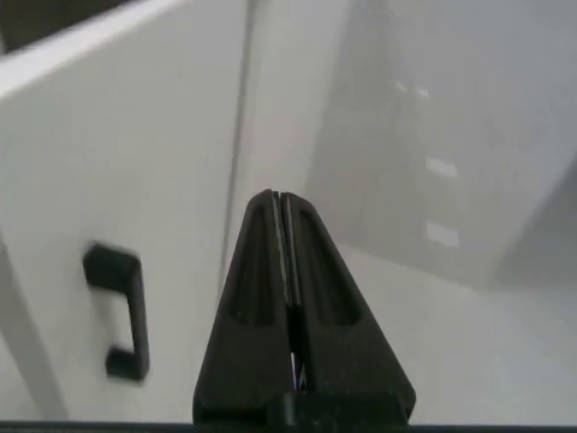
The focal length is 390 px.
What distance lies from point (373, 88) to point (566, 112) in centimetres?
39.7

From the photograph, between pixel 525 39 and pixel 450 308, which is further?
pixel 450 308

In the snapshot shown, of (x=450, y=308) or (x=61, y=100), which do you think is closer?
(x=61, y=100)

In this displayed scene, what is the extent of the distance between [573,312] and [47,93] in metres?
1.478

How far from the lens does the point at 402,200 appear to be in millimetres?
1098

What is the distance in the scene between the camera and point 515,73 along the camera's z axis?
0.855 m

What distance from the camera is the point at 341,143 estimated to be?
1.048 m

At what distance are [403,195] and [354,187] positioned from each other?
0.132 meters

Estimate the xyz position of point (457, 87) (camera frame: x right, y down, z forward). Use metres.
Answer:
(0.369, -0.286, 0.897)

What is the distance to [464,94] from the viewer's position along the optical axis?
0.901 meters

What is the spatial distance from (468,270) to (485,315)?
135 mm

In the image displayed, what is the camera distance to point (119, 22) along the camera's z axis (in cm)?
21.5

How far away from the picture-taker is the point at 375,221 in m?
1.161

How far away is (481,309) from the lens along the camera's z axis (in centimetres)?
117.2

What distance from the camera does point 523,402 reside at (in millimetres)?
962

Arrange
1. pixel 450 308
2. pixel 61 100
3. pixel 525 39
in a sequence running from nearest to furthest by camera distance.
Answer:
1. pixel 61 100
2. pixel 525 39
3. pixel 450 308

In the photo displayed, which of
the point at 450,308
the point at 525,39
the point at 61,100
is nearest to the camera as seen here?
the point at 61,100

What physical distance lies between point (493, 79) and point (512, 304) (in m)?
0.683

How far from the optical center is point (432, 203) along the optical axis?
1081 millimetres

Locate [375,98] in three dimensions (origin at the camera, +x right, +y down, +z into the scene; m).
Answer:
(0.206, -0.284, 0.958)

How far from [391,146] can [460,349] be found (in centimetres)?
55.0

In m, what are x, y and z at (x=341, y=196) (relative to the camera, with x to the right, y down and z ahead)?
(0.150, -0.058, 1.142)
